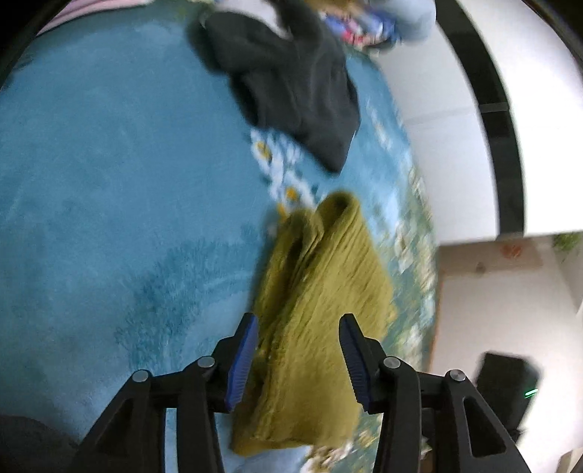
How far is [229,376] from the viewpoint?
6.6 cm

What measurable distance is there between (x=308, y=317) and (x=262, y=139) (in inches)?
8.20

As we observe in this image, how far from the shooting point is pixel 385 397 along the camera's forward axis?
5.8 centimetres

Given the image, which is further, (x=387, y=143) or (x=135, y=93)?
(x=387, y=143)

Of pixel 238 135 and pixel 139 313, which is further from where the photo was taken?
pixel 238 135

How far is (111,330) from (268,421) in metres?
0.143

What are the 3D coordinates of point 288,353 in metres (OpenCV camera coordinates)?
(-0.003, 0.097, 0.174)

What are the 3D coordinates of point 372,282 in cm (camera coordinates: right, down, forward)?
(10.5, 5.7, 27.7)

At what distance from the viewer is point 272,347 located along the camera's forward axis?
17.6cm

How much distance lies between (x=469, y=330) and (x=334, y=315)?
109.01 inches

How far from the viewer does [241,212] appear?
221mm

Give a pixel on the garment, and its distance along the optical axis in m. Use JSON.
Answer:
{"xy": [322, 309], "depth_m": 0.206}

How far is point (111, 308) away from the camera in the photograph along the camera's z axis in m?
0.115

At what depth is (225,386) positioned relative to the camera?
0.063 m

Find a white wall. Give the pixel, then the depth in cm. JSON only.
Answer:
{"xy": [460, 119], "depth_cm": 108.2}

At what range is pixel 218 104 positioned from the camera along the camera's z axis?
0.700 feet

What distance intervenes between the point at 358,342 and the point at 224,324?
0.133m

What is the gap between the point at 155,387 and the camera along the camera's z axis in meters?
0.057

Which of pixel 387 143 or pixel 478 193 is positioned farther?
pixel 478 193
